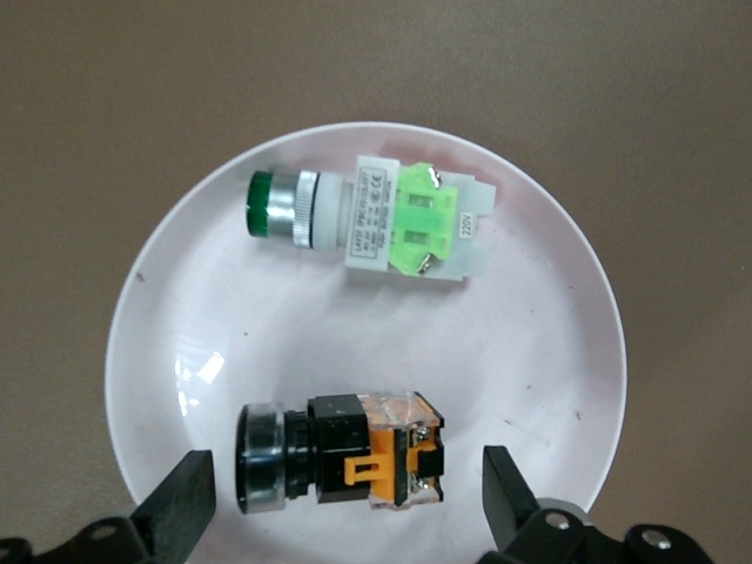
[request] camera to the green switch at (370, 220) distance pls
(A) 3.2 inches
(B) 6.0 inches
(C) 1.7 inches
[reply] B
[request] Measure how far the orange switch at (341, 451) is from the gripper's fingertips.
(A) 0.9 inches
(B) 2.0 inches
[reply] A
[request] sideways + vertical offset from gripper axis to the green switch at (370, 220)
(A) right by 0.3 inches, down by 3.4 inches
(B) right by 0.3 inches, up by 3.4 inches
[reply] B
